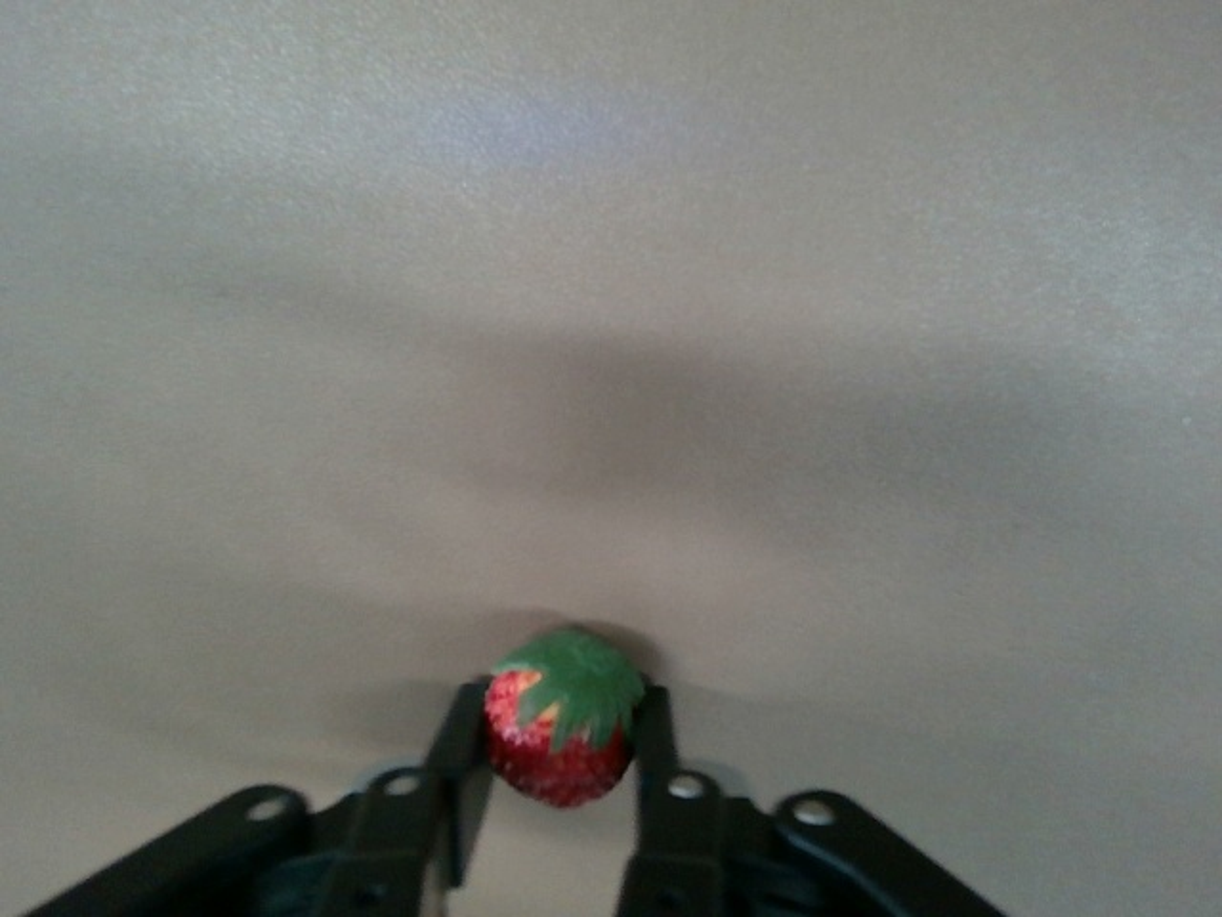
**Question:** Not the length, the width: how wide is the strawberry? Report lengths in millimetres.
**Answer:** roughly 28 mm

